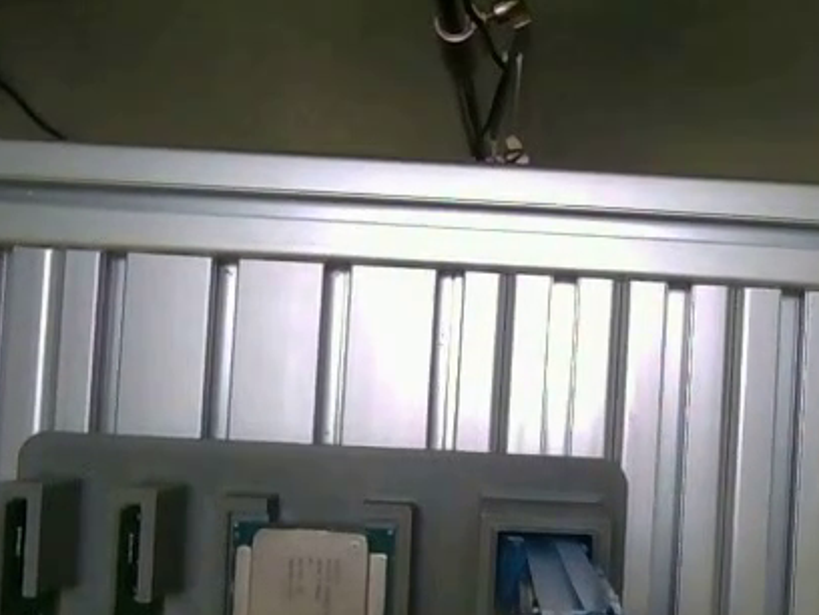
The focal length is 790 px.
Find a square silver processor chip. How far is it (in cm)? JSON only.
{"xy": [308, 583], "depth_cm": 24.9}
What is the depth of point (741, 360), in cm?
27.6
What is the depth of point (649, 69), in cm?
112.3
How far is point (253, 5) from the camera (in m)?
1.12
